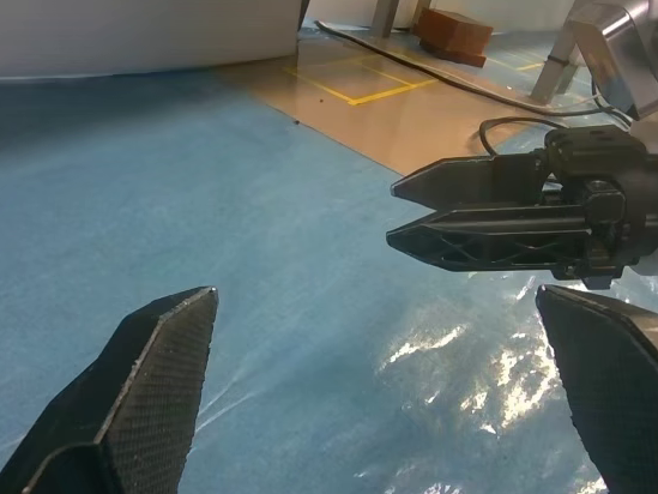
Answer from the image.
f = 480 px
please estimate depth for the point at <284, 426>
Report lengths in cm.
It's roughly 20.2 cm from the lens.
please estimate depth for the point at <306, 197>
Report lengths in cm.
It's roughly 36.6 cm from the lens.
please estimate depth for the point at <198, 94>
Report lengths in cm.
It's roughly 50.1 cm from the lens.
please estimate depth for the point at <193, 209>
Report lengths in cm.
It's roughly 32.4 cm from the lens.
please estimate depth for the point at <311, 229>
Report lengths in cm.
It's roughly 33.0 cm from the lens.
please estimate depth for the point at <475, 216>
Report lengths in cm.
It's roughly 17.9 cm from the lens.
